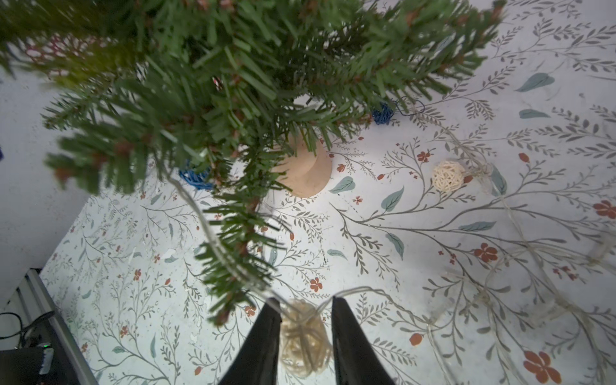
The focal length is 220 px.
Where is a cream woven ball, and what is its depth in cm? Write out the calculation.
Pixel: (448, 173)
Endpoints: (445, 191), (450, 161)
Span in the image = √((450 - 445)² + (191 - 161)²) = 30 px
Physical span ≈ 3.1 cm
Depth = focal length · physical span / span in the image = 220 · 3.1 / 30 = 22.7 cm
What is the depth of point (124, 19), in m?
0.102
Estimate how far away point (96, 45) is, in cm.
9.7
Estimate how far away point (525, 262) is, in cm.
17.9
